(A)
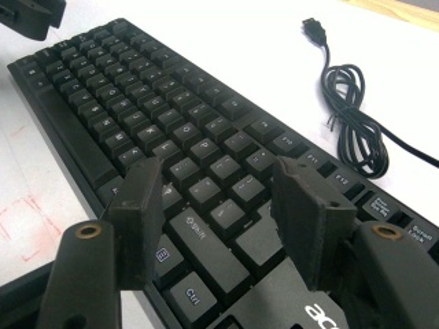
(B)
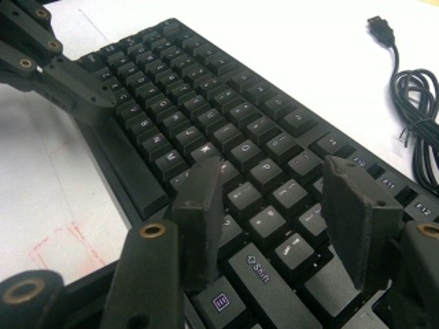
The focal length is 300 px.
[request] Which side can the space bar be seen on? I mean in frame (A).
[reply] left
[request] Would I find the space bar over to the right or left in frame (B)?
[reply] left
